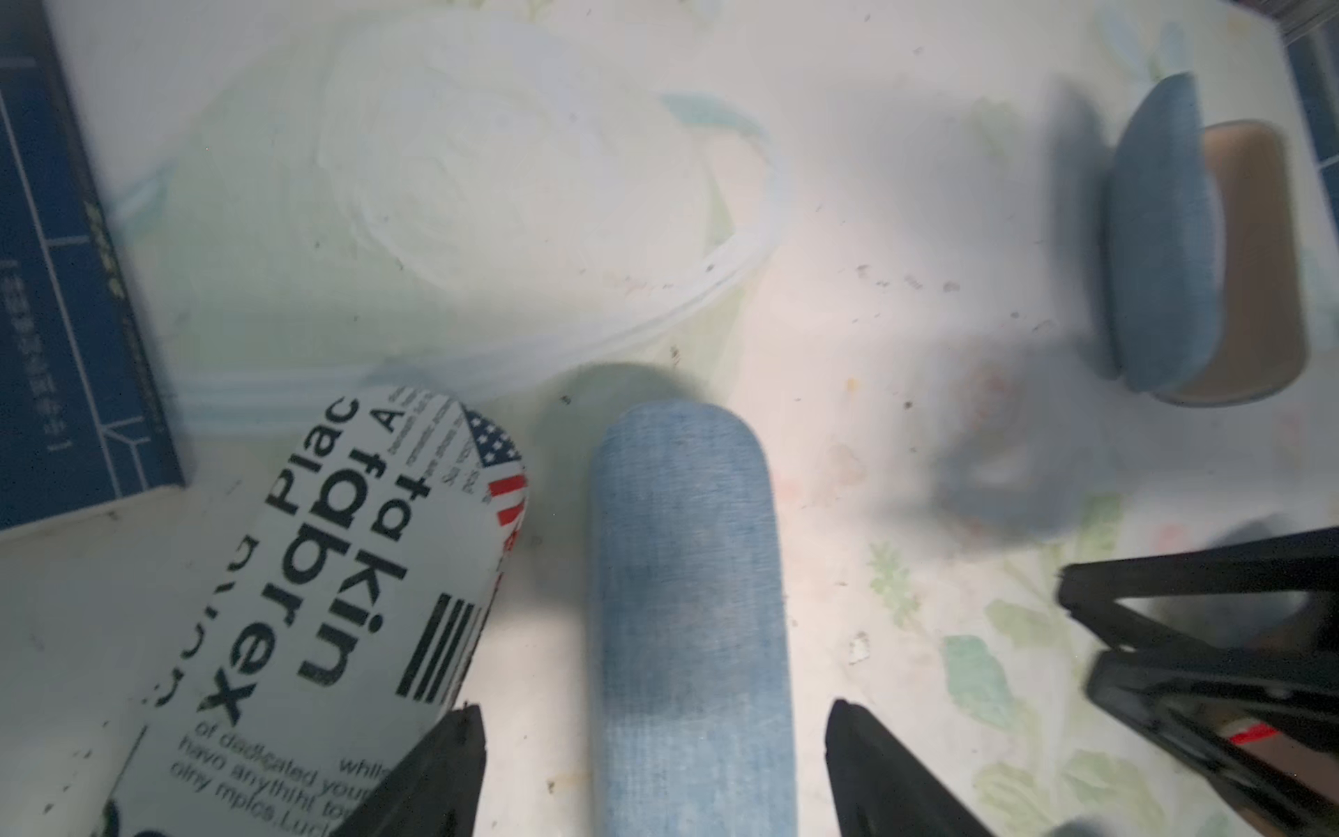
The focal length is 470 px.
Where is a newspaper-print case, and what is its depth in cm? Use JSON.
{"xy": [326, 579], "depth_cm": 10.9}
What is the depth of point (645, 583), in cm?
13.1
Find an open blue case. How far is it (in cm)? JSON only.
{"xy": [1174, 246], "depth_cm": 23.0}
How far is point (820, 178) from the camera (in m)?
0.221
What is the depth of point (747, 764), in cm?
13.1
